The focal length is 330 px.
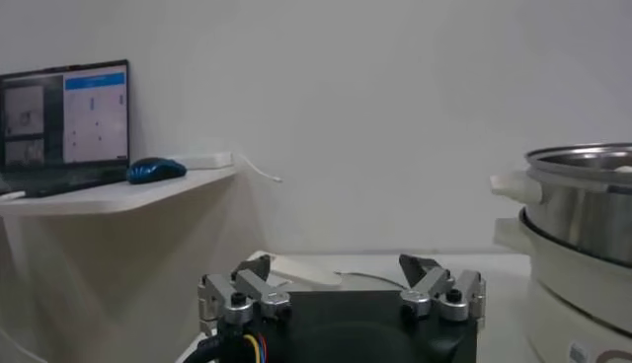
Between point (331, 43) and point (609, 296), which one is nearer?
point (609, 296)

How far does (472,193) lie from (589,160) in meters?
0.246

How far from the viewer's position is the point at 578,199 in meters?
0.270

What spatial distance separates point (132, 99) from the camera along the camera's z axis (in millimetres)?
761

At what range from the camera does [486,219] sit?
0.648m

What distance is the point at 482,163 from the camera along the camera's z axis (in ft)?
2.079

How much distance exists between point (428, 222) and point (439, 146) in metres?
0.157

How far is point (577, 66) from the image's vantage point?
576 millimetres

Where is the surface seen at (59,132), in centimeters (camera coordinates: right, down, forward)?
(-62.4, -13.2, 78.6)

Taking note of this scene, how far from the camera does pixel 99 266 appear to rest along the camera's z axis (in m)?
0.865

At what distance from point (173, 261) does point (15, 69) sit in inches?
24.95

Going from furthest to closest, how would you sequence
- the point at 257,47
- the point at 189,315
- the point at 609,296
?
the point at 189,315 → the point at 257,47 → the point at 609,296

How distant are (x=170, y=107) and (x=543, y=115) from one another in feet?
2.537

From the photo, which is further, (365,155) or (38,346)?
(38,346)

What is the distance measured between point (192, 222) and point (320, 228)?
0.315 metres

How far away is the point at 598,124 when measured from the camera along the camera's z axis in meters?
0.584

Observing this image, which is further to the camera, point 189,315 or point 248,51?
point 189,315

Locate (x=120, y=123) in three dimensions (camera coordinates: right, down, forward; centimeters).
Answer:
(-45.5, -14.7, 75.4)

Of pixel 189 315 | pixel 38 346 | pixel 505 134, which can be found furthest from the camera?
pixel 38 346

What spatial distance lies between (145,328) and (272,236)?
0.463 meters

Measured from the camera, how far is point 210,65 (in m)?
0.711

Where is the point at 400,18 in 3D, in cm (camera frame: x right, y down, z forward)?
(16.1, -32.3, 62.0)

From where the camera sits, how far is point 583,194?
26.5cm
